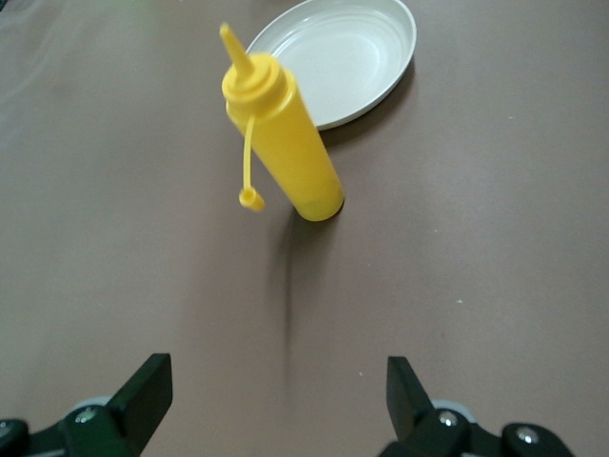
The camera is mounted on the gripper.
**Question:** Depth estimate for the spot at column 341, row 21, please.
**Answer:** 16.7 inches

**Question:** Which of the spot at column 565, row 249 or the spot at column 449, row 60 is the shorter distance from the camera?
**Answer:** the spot at column 565, row 249

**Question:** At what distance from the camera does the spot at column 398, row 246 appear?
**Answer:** 11.8 inches

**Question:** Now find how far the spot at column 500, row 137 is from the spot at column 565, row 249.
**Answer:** 4.3 inches

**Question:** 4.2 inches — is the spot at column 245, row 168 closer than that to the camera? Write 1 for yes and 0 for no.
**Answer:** 0

